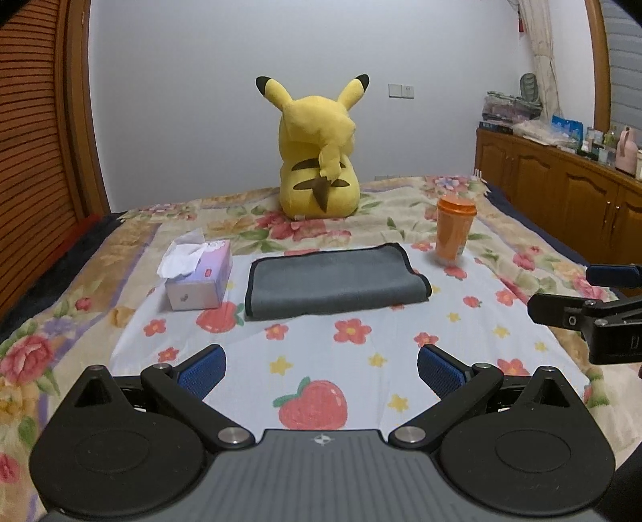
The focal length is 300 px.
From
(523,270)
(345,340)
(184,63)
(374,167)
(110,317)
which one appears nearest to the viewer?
(345,340)

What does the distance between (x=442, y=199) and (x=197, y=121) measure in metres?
1.582

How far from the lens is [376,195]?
3.304ft

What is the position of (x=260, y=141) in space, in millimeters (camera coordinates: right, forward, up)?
(-385, 1630, 815)

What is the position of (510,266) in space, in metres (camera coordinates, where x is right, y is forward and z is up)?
(0.434, 0.601, 0.028)

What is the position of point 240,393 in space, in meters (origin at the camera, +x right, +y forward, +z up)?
(-0.102, 0.331, -0.138)

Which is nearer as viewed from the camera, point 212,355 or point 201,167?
point 212,355

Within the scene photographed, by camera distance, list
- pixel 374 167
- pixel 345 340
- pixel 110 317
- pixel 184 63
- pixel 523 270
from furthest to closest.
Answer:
pixel 374 167 > pixel 184 63 > pixel 523 270 > pixel 110 317 > pixel 345 340

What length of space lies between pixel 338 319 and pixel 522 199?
1610 mm

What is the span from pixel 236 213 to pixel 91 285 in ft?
1.714

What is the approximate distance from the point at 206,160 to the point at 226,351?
159.5 cm

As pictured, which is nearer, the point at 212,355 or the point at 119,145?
the point at 212,355

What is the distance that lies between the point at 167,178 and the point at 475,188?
1.731 m

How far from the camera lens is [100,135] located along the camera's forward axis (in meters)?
1.362

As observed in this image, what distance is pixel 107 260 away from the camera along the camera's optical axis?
611 mm

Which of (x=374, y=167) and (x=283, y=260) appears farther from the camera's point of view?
(x=374, y=167)

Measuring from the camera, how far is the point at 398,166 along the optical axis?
183.5cm

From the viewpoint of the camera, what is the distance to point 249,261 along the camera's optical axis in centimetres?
61.4

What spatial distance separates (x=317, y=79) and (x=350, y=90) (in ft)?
2.916

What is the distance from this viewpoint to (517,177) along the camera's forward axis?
1.448 metres

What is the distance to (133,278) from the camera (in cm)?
57.6

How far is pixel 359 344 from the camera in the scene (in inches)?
15.86

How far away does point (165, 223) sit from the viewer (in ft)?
2.762
